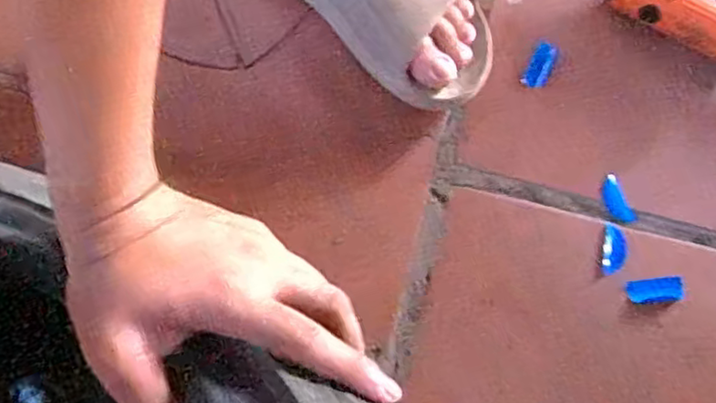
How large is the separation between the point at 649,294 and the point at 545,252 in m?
0.082

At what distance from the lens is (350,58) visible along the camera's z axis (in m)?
0.559

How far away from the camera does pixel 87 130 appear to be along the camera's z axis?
0.301 meters

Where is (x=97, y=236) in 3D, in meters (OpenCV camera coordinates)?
(-0.119, 0.016, 0.309)

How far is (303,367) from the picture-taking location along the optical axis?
294mm

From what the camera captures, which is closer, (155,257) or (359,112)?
(155,257)

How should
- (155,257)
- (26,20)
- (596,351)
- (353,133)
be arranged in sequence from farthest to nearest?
1. (353,133)
2. (596,351)
3. (155,257)
4. (26,20)

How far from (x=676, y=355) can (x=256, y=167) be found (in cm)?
35.7

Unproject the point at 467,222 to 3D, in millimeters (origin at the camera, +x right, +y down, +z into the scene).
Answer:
(86, 17, 527)

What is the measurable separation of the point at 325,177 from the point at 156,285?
26.0 cm

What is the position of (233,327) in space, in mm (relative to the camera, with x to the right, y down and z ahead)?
(-56, 57, 303)

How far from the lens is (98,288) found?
308 mm

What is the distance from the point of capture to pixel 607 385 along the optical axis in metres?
0.488

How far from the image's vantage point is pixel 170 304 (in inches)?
12.02

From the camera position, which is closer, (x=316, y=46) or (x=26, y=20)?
(x=26, y=20)

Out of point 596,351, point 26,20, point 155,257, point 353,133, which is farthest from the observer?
point 353,133

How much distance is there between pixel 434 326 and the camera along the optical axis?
509 mm

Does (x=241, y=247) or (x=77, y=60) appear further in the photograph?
(x=241, y=247)

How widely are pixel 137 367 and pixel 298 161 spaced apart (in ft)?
0.923

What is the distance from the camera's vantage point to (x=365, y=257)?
1.747ft

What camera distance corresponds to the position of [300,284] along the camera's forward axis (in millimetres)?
337

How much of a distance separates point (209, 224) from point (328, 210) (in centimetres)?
21.4

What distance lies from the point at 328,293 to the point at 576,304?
24.5 centimetres
